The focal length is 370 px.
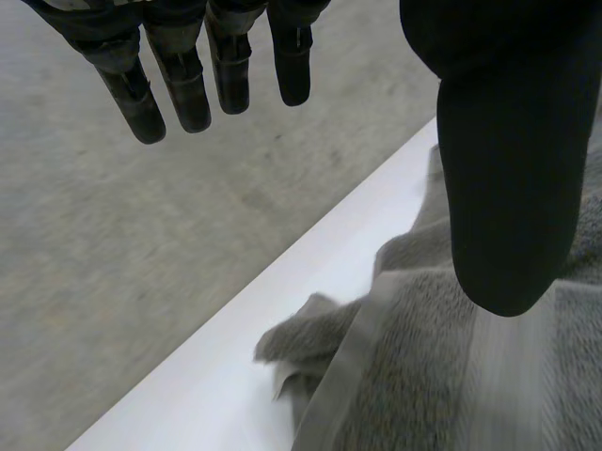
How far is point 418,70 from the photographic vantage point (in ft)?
2.64

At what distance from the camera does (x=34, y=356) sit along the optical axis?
19.97 inches

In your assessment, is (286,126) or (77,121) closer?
(77,121)

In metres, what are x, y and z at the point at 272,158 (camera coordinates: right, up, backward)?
(-0.053, 0.125, -0.658)

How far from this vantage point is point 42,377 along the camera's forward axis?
1.678 ft

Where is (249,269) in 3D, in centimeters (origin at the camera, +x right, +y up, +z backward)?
(-9.0, -7.0, -64.0)

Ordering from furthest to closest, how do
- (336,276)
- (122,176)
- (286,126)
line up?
(286,126), (122,176), (336,276)

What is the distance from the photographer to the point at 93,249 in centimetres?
53.8

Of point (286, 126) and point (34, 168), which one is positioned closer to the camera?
point (34, 168)

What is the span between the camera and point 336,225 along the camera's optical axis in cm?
62.0

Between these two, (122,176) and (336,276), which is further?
(122,176)

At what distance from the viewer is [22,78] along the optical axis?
501 millimetres

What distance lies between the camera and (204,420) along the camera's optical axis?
0.40m

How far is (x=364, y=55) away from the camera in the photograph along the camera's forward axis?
74.5 centimetres

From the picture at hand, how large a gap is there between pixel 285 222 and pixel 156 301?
0.25m

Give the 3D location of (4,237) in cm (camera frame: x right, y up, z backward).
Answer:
(-40.1, -1.2, -49.3)

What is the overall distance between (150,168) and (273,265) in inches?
9.96

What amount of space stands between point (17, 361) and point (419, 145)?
2.423 feet

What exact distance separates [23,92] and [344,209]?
20.07 inches

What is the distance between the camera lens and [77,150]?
52.9cm

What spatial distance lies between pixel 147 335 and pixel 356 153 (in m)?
0.50

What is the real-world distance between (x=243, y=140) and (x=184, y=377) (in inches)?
15.11

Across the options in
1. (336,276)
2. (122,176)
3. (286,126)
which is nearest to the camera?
(336,276)
